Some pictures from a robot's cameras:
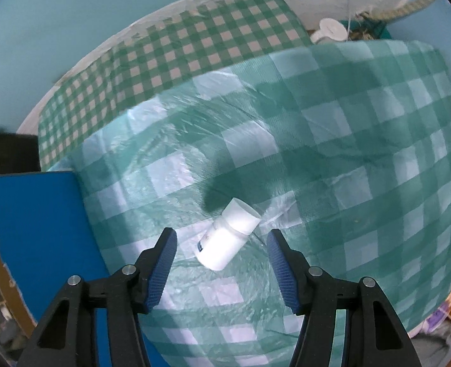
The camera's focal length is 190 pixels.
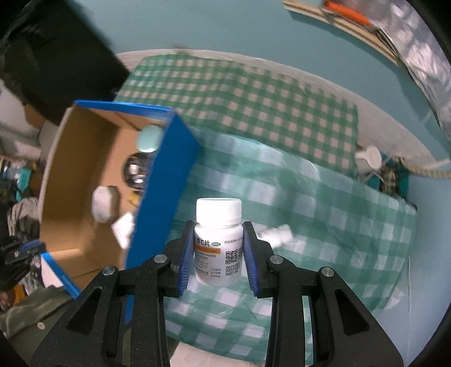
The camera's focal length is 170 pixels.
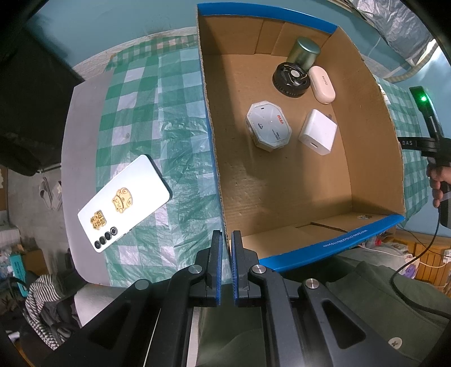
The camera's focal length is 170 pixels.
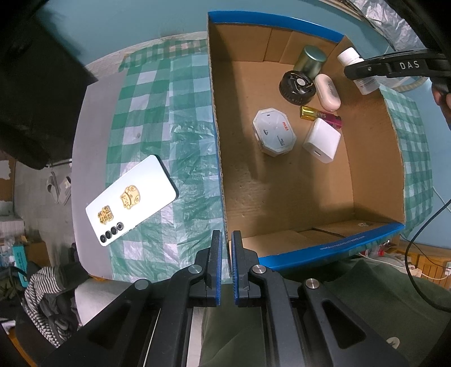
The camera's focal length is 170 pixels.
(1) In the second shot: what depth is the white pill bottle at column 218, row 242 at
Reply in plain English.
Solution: Around 100 mm.
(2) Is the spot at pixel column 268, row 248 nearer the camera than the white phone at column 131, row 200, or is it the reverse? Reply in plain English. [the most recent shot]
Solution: The closer one is the spot at pixel column 268, row 248.
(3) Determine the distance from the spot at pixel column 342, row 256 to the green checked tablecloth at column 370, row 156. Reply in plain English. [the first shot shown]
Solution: ~85 mm
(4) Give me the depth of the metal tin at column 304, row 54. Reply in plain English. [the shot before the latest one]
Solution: The depth is 181 mm.
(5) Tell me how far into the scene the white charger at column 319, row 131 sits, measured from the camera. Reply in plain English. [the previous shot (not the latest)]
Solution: Approximately 203 mm.
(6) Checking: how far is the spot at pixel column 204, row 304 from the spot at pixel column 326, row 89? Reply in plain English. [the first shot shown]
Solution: Around 215 mm, point to point.
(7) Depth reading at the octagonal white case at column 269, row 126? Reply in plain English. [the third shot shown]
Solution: The octagonal white case at column 269, row 126 sits about 205 mm away.
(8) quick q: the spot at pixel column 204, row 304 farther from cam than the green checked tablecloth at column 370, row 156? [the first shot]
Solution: Yes
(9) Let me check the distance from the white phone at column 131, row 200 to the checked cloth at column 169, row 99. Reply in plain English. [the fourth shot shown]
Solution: About 166 mm, straight-line.
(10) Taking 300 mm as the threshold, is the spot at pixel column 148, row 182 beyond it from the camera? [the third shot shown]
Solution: No
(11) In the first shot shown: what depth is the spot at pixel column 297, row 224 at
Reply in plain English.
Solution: It's roughly 140 mm from the lens.
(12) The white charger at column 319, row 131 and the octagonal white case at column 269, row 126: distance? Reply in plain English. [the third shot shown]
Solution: 72 mm
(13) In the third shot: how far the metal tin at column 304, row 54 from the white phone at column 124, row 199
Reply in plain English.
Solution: About 341 mm.
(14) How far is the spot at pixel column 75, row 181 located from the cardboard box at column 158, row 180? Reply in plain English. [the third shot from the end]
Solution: Around 234 mm, point to point.
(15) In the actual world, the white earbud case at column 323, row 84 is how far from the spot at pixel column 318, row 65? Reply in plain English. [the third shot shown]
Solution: My estimate is 68 mm.
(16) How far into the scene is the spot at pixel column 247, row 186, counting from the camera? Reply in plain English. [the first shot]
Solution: Estimated at 143 mm.
